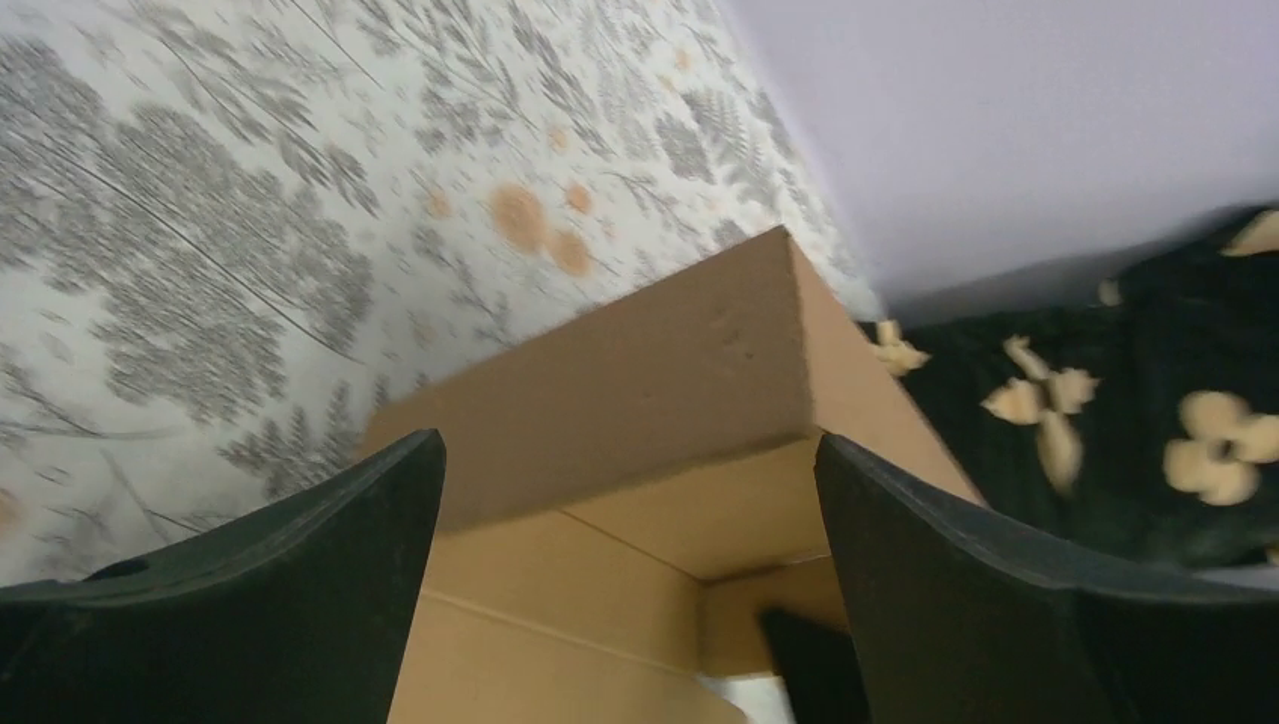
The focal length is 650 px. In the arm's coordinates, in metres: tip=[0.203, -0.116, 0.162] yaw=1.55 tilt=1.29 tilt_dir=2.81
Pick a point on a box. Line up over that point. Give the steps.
Box: pixel (632, 430)
Where the gripper would land: (333, 494)
Error right in the picture ≈ 0.016 m
Error up in the picture ≈ 0.008 m
Picture right, in the arm's axes = (cos(yaw), sin(yaw)) = (cos(1.55), sin(1.55)) = (0.021, 1.000)
Picture up, in the arm's axes = (-sin(yaw), cos(yaw)) = (-1.000, 0.021)
Move = error right × picture right + error up × picture up = 0.016 × (0.021, 1.000) + 0.008 × (-1.000, 0.021) = (-0.008, 0.016) m
New position = tip + move = (0.203, -0.116) + (-0.008, 0.016) = (0.195, -0.100) m
Length of the move = √((-0.008)² + 0.016²) = 0.018 m
Lined up already (within 0.02 m)? 0.018 < 0.02, so yes
